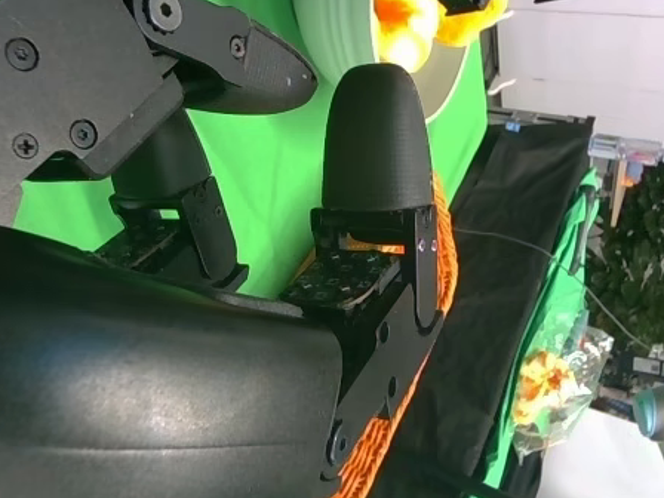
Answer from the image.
camera to the spot at pixel column 592, row 488 distance pls
(1) 1.6 feet
(2) 5.5 feet
(3) 3.0 feet
(4) 10.2 feet
Answer: (2)
camera to the spot at pixel column 396, row 442 distance pls
(1) 4.6 feet
(2) 1.6 feet
(3) 3.3 feet
(4) 2.3 feet
Answer: (3)
camera to the spot at pixel column 439, row 437 distance pls
(1) 12.4 feet
(2) 1.6 feet
(3) 3.2 feet
(4) 6.3 feet
Answer: (3)
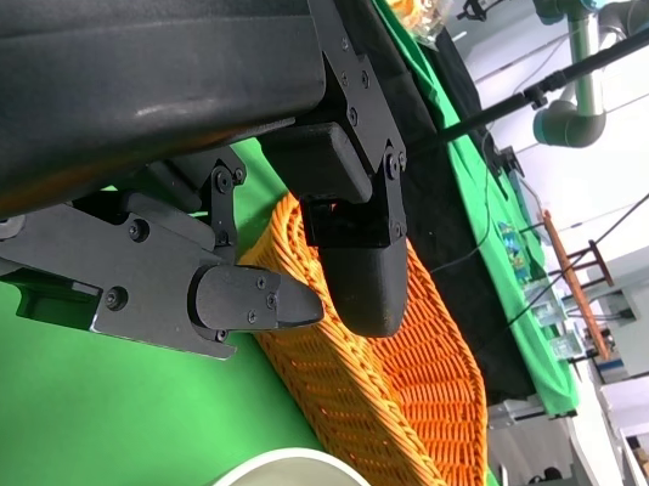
camera to the spot at pixel column 124, row 363 distance pls
(1) 0.5 feet
(2) 1.3 feet
(3) 0.8 feet
(4) 0.3 feet
Answer: (3)
camera to the spot at pixel column 590, row 202 distance pls
(1) 5.8 feet
(2) 9.9 feet
Answer: (1)
camera to the spot at pixel column 479, row 263 distance pls
(1) 17.0 feet
(2) 9.5 feet
(3) 5.3 feet
(4) 3.0 feet
Answer: (4)
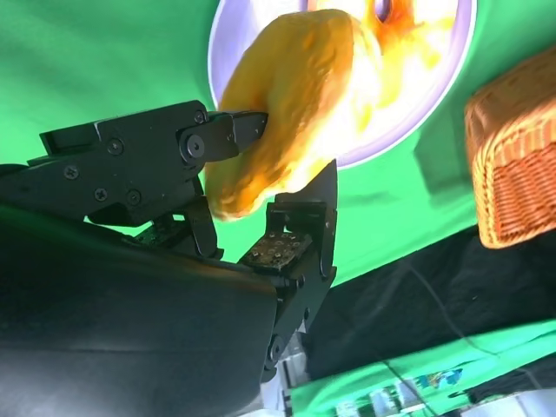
camera to the spot at pixel column 374, row 208 distance pls
(1) 0.7 feet
(2) 1.3 feet
(3) 0.2 feet
(4) 0.4 feet
Answer: (2)
camera to the spot at pixel column 404, row 259 distance pls
(1) 2.7 feet
(2) 4.3 feet
Answer: (1)
camera to the spot at pixel column 358, row 166 distance pls
(1) 0.5 feet
(2) 1.1 feet
Answer: (2)
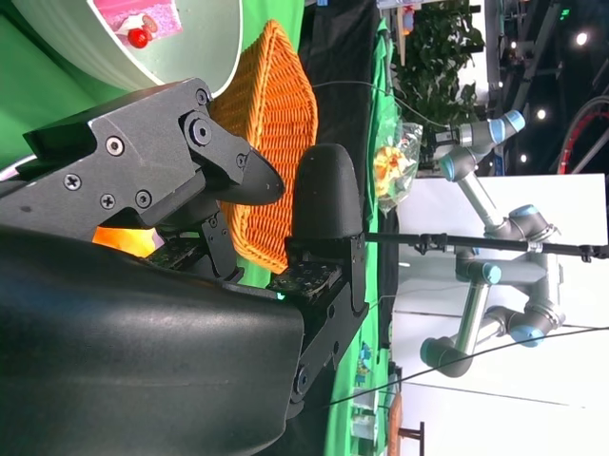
camera to the spot at pixel column 434, row 31 distance pls
(1) 25.7 feet
(2) 6.4 feet
(3) 12.8 feet
Answer: (3)
camera to the spot at pixel column 262, row 280 distance pls
(1) 0.9 feet
(2) 0.4 feet
(3) 0.2 feet
(4) 1.9 feet
Answer: (4)
camera to the spot at pixel column 468, row 418 distance pls
(1) 9.4 feet
(2) 5.4 feet
Answer: (2)
